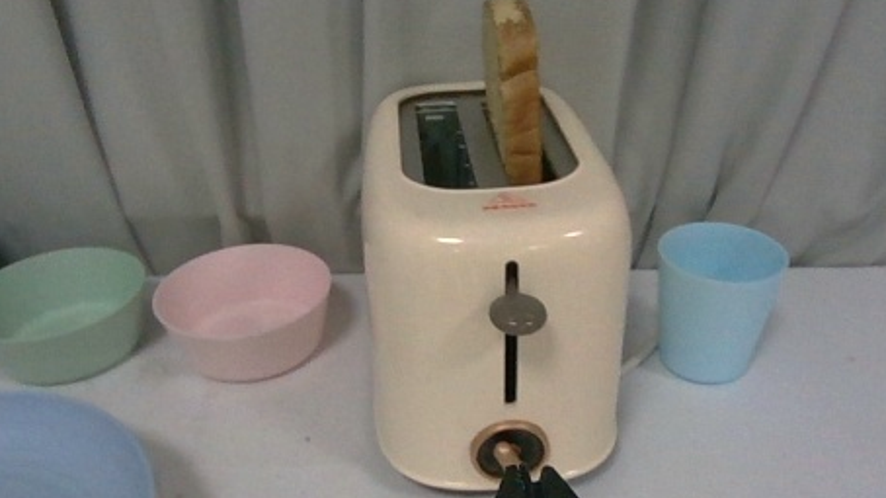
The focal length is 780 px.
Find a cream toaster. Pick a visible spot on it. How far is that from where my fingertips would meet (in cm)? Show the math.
Where the fingertips would meet: pixel (497, 483), depth ≈ 10.0 cm
Cream toaster: pixel (494, 278), depth ≈ 34.0 cm
Forward = object depth - fingertip depth = 34.0 - 10.0 = 24.0 cm
Right of the fingertips ≈ 1.8 cm
Down from the fingertips ≈ -3.6 cm
Total distance = sqrt(forward^2 + right^2 + down^2) = sqrt(24.0^2 + 1.8^2 + (-3.6)^2) = 24.3 cm
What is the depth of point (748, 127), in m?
0.525
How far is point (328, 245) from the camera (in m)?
0.586
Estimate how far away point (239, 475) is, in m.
0.437
